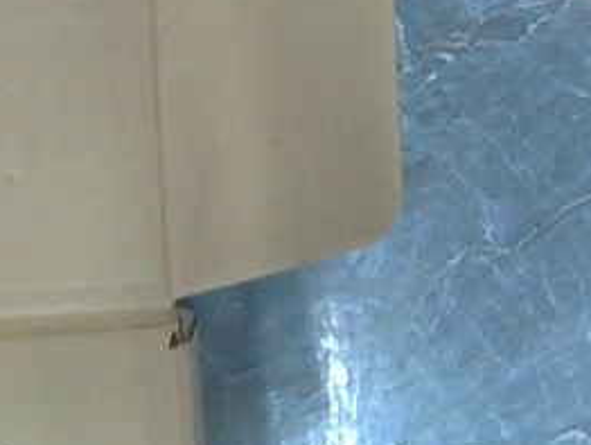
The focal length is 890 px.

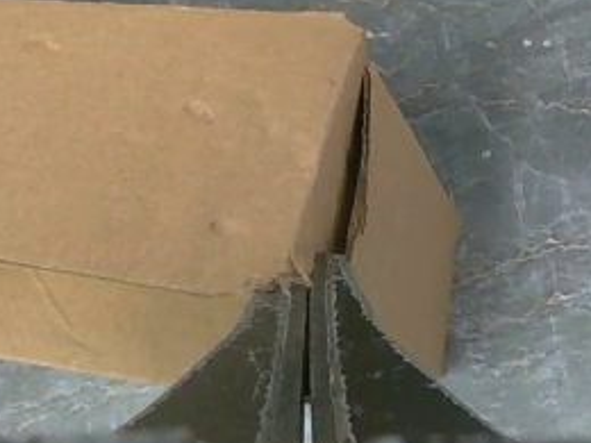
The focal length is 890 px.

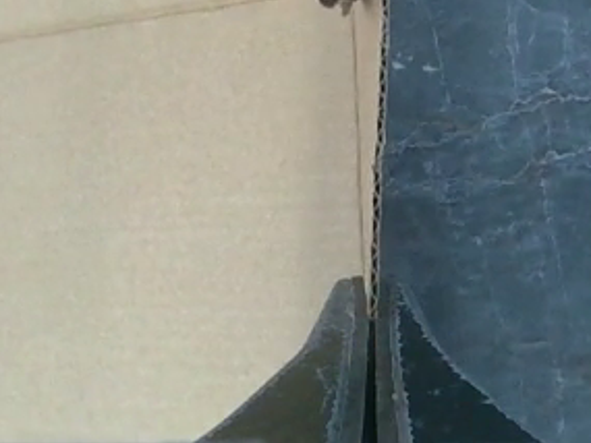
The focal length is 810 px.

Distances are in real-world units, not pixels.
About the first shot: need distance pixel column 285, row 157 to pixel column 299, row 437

11.0 centimeters

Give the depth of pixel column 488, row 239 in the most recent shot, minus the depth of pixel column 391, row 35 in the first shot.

5.9 centimeters

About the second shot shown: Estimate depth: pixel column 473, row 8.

33.5 centimeters

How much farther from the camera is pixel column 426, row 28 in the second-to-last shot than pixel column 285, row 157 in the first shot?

14.3 centimeters

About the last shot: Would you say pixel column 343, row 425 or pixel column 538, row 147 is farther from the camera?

pixel column 538, row 147

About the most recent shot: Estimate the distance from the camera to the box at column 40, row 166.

22.5 centimeters

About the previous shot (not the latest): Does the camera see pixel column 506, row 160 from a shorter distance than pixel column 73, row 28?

no

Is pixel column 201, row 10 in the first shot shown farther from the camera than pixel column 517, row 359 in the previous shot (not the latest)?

no

